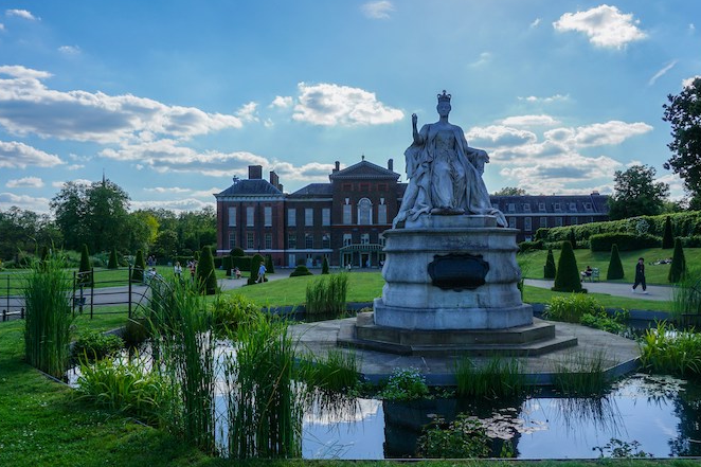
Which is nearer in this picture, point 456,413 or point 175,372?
point 175,372

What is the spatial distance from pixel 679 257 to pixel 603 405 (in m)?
22.8

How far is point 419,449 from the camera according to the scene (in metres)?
4.42

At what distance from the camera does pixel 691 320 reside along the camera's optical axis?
37.3 ft

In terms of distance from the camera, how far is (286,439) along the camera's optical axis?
4.04 m

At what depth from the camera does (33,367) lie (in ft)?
22.9

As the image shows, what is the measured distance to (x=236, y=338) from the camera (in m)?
4.34

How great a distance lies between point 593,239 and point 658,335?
41.1 meters

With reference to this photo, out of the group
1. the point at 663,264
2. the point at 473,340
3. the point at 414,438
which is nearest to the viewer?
the point at 414,438

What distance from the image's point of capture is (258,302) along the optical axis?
54.2 ft

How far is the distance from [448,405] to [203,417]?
279cm

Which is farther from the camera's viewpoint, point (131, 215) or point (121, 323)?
point (131, 215)

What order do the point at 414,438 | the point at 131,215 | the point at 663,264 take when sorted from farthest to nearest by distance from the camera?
the point at 131,215 > the point at 663,264 > the point at 414,438

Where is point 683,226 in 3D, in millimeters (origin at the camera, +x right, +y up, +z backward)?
(25726, 571, -39542)

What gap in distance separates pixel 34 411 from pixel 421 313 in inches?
216

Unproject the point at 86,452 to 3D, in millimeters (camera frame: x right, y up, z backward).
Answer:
(-2085, -1731, -4069)

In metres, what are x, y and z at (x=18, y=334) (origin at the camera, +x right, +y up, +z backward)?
(-6.26, -1.90, -9.77)

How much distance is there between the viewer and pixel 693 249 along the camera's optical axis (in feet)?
117

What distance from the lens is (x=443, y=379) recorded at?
648cm

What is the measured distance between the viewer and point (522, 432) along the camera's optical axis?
4.87 metres

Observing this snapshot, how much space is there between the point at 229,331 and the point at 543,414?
343 centimetres

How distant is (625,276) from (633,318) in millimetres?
21177

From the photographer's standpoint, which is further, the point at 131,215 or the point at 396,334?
the point at 131,215
